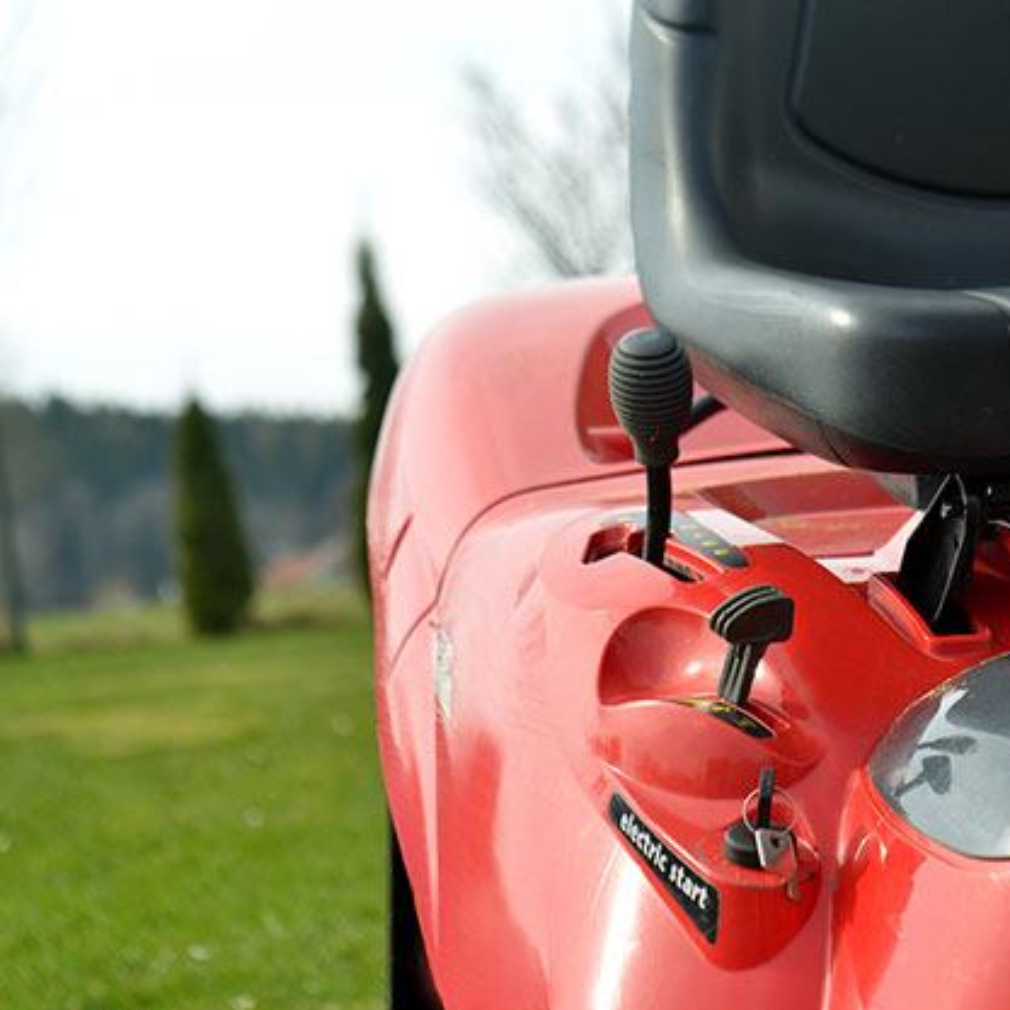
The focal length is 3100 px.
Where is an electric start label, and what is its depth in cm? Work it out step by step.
Position in the image: (669, 868)
Edges: (611, 798), (718, 931)
Span in pixels = √((718 - 611)² + (931 - 798)²) = 171 px
Actual span ≈ 9.2 cm
Distance from the camera = focal length × actual span / span in pixels = 3100 × 9.2 / 171 = 166.8 cm
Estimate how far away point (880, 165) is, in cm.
220.6
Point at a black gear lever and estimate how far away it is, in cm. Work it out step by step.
Position in the image: (652, 420)
Edges: (647, 330), (660, 565)
Span in pixels = √((660 - 647)² + (565 - 330)²) = 235 px
Actual span ≈ 13.7 cm
Distance from the camera = focal length × actual span / span in pixels = 3100 × 13.7 / 235 = 180.7 cm
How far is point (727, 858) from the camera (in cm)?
165.9
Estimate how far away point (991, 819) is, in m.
1.554
